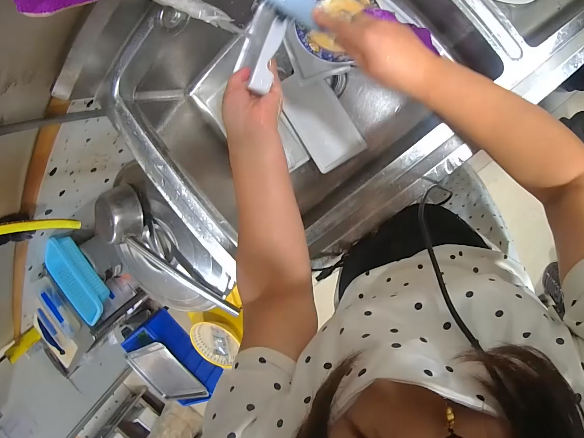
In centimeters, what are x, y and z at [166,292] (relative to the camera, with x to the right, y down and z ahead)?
(-37.7, 21.8, 88.7)

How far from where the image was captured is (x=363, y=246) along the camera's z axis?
47.6cm

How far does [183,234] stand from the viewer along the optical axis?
0.751 m

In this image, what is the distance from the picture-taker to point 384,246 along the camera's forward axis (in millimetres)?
456

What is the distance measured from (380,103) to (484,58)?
0.230 meters

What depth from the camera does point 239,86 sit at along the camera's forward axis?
14.43 inches

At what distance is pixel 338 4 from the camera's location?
47.5 centimetres

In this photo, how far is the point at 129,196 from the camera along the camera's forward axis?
0.734m

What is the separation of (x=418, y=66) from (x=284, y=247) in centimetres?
24.6

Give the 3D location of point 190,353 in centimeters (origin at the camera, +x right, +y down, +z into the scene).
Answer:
(-49.3, 63.2, 136.5)

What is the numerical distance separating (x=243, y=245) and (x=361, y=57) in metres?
0.252

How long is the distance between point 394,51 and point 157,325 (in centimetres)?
148.7

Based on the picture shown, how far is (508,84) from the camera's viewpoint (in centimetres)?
33.4

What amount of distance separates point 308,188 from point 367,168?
13.3 cm

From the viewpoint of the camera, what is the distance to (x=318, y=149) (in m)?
0.623

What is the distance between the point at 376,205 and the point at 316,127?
24.0cm

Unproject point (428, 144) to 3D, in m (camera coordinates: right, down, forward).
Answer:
(0.189, -0.104, 0.409)

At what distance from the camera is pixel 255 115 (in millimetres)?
359
